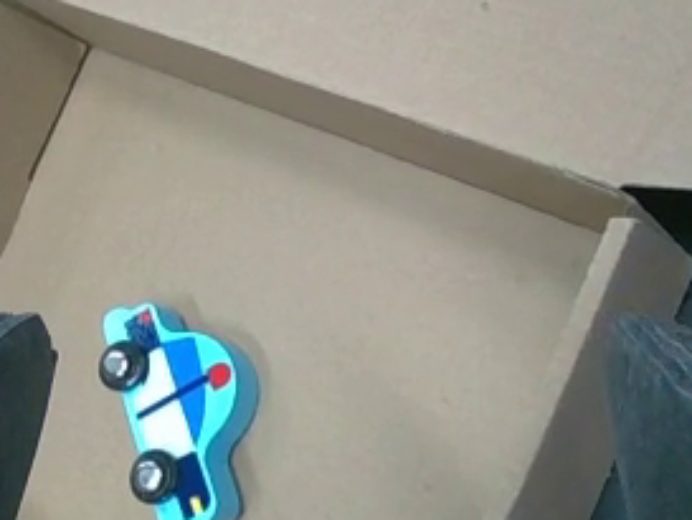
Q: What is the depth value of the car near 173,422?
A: approximately 31.7 cm
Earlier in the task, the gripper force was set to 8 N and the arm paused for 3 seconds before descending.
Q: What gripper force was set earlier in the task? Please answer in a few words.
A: 8 N
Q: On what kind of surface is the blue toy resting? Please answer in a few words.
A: Plain brown cardboard
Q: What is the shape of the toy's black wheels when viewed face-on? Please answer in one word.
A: Round
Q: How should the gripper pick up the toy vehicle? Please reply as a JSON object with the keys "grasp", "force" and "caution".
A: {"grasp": "close the fingers across the narrower direction of the body", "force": "gentle to moderate", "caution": "avoid pulling on the wheels"}
